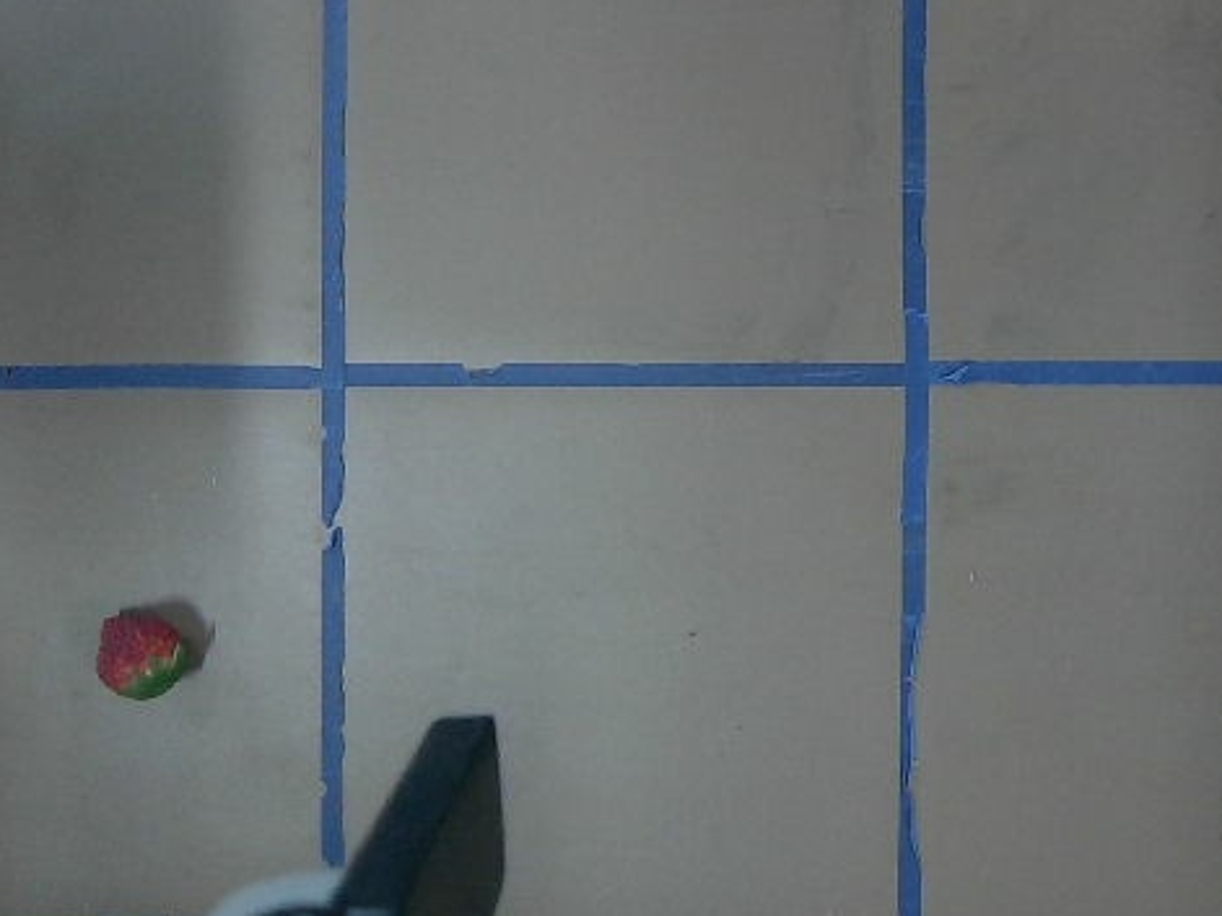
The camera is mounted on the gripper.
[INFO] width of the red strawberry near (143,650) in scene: 1.4in
